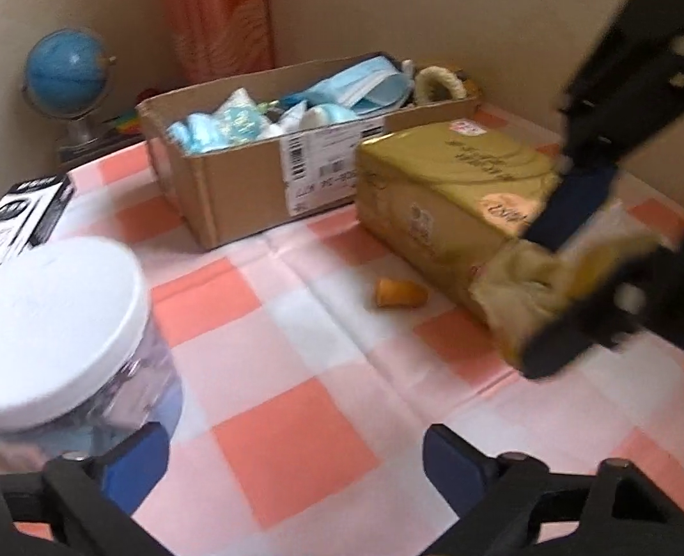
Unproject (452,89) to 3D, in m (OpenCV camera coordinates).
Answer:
(0.087, -0.145, 0.340)

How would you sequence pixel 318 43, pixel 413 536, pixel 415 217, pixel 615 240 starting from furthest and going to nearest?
pixel 318 43, pixel 415 217, pixel 413 536, pixel 615 240

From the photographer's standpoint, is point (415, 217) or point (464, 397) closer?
point (464, 397)

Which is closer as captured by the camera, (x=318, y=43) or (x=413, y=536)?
(x=413, y=536)

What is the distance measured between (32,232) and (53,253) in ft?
0.510

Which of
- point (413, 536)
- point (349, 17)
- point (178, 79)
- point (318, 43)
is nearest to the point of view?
point (413, 536)

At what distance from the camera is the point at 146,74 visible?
110.8cm

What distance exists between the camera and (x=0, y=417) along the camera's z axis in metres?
0.127

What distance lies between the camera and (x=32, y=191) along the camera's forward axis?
351 mm

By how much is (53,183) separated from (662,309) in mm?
433

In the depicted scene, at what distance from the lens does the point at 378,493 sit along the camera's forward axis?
17.4cm

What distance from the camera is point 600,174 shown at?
139mm

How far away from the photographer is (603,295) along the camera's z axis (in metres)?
0.116

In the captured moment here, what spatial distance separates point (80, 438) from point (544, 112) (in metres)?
0.496

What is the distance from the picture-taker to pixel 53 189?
35.0 cm

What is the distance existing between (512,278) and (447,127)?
0.573ft

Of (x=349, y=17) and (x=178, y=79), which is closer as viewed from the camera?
(x=349, y=17)

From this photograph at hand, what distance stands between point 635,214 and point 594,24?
0.189m

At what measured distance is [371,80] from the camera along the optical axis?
0.350 m

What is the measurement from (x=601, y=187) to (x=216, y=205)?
21.3 centimetres

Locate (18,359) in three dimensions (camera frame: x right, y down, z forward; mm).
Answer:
(-116, 28, 141)

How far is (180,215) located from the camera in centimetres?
33.6

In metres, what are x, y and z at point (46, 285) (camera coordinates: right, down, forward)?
(-0.123, 0.001, 0.172)
